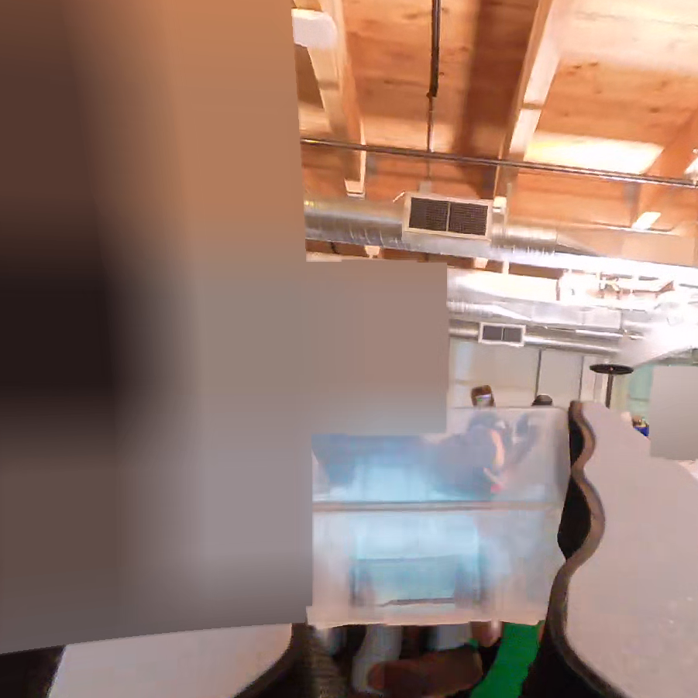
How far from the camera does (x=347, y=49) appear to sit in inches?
167.91

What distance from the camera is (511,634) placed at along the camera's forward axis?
1.383ft

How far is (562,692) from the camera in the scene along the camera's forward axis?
0.06 m

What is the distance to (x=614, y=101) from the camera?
4.38 meters

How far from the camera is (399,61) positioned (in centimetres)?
441.5

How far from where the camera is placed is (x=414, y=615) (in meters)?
0.12

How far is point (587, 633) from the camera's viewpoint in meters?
0.07

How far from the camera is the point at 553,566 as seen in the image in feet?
0.38
